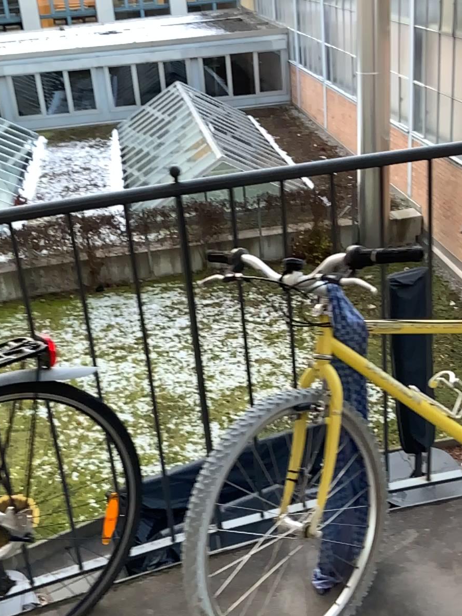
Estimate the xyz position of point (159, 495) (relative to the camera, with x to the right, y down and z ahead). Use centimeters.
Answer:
(-19, 49, 219)

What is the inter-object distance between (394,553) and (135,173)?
1.18 m

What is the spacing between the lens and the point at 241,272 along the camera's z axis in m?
1.95

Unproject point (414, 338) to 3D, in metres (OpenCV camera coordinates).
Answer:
(0.48, 0.08, 2.19)

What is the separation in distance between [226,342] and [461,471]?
2.81 ft

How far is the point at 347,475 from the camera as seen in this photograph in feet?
7.00

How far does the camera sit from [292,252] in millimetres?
1890

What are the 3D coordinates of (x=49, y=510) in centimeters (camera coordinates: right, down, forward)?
(-44, 49, 201)

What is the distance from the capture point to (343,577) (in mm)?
2114

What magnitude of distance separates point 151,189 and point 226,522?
0.88 metres

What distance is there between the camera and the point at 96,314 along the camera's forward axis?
197 cm

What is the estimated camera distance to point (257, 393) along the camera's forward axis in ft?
6.47

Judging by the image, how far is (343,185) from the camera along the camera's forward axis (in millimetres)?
2033

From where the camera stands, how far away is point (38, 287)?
1919mm

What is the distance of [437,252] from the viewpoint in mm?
2170
